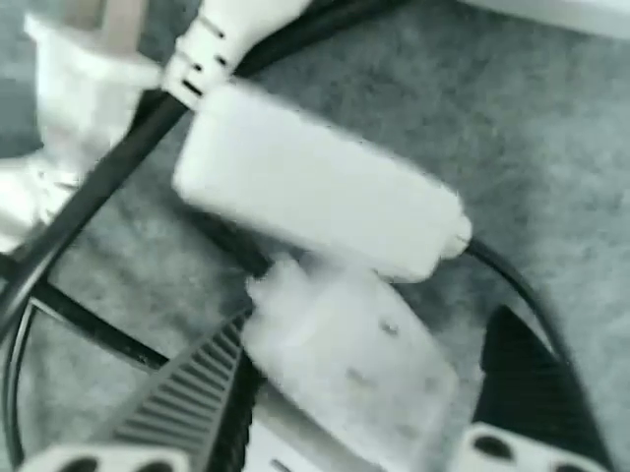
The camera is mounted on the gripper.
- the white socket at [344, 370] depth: 3.7 inches
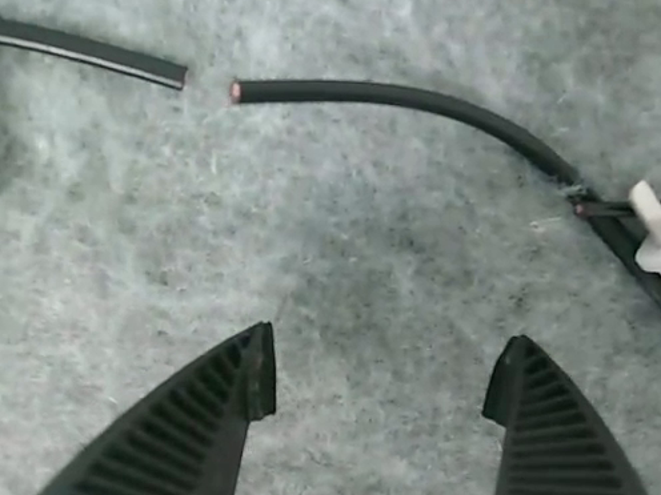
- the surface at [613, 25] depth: 5.4 inches
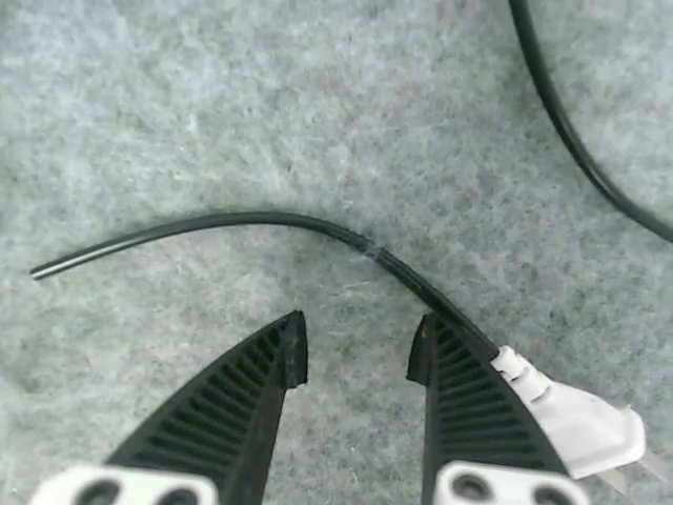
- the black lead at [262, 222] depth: 4.8 inches
